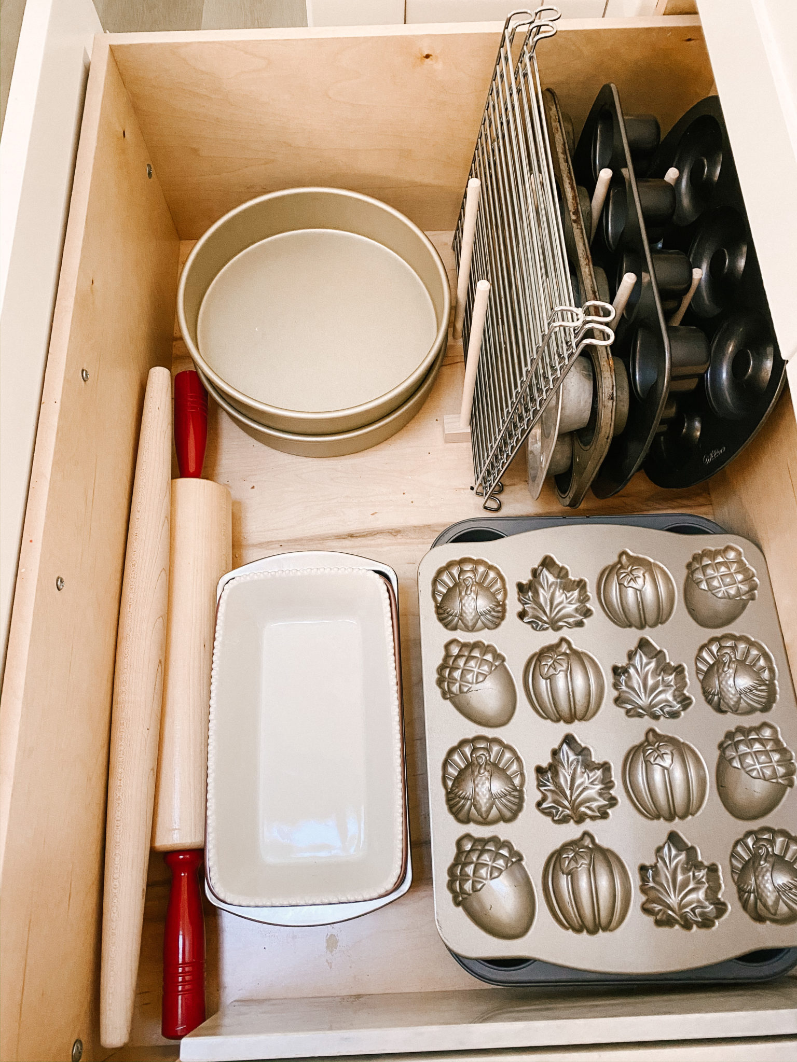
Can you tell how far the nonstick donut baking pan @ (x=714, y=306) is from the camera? Approximately 692 mm
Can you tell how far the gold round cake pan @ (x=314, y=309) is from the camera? Approximately 838 mm
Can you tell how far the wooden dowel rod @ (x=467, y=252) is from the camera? Approximately 696 mm
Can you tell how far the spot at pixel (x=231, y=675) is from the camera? Approximately 708 mm
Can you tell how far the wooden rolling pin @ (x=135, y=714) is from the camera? Approximately 665 mm
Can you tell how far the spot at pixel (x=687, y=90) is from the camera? Approximately 758 mm
